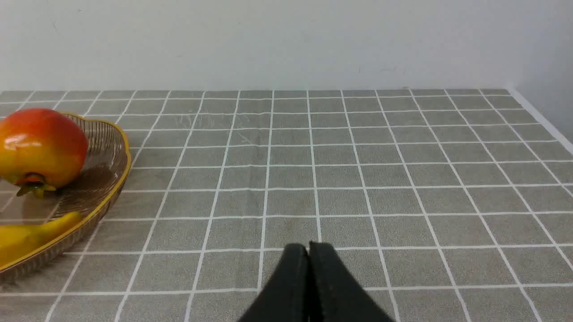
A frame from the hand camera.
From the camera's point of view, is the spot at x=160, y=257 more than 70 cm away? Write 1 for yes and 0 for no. 0
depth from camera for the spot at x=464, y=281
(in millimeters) 311 mm or so.
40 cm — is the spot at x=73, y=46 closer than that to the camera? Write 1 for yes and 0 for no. 0
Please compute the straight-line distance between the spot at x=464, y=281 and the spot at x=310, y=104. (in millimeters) 313 mm or so.
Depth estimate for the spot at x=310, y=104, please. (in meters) It's roughly 0.549 m from the lens.
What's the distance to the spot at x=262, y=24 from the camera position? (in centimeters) 52.6 cm, roughly.
